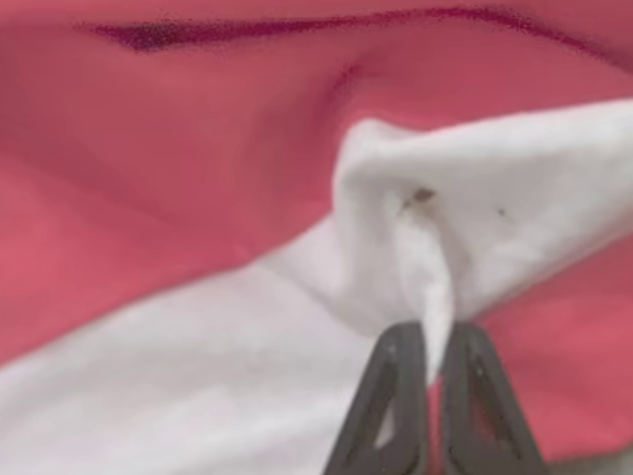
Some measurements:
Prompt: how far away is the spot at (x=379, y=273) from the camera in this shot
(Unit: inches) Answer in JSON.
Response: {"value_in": 4.0}

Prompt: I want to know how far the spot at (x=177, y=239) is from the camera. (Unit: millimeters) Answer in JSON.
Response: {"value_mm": 113}

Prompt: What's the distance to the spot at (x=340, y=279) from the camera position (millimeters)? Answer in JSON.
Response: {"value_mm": 104}

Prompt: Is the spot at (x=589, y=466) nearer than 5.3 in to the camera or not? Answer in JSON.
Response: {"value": true}

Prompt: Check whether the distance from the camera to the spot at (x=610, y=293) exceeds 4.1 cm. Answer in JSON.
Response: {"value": true}

